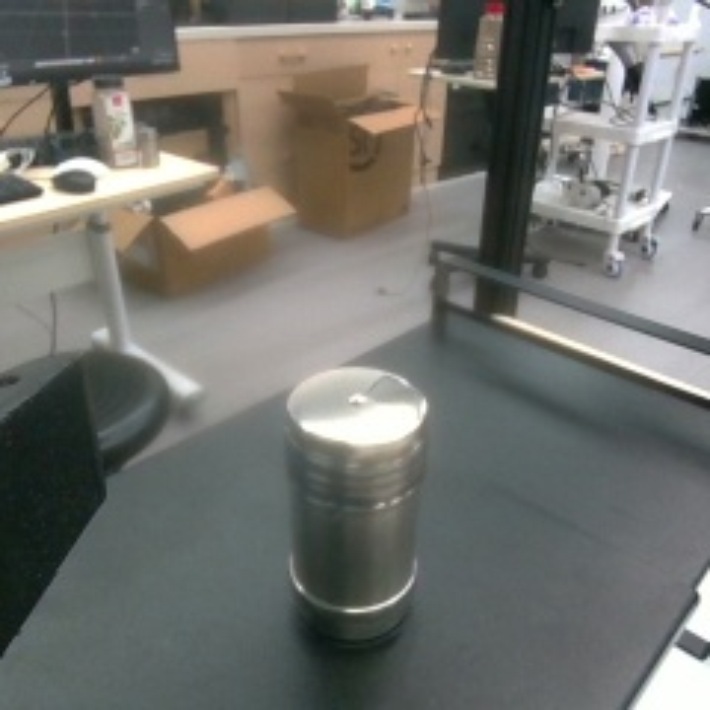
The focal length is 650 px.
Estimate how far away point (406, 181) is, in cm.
292.0
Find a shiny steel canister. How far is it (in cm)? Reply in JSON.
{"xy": [353, 406], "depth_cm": 17.7}
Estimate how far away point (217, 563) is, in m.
0.229
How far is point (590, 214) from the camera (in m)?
2.539
